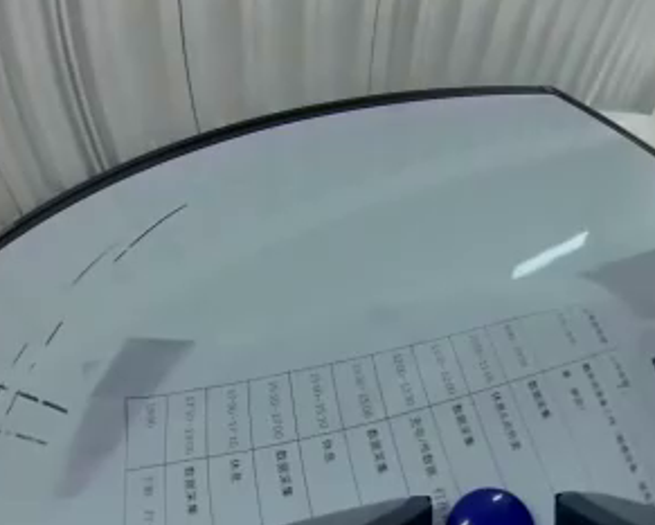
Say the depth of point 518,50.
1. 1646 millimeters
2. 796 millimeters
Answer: 1.
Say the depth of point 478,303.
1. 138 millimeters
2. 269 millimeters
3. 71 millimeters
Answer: 1.
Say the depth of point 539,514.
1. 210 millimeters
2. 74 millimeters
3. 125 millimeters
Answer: 2.
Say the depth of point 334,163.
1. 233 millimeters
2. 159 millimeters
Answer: 1.
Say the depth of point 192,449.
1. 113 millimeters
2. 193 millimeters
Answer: 1.
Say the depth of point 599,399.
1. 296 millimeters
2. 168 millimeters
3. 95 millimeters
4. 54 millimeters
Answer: 3.
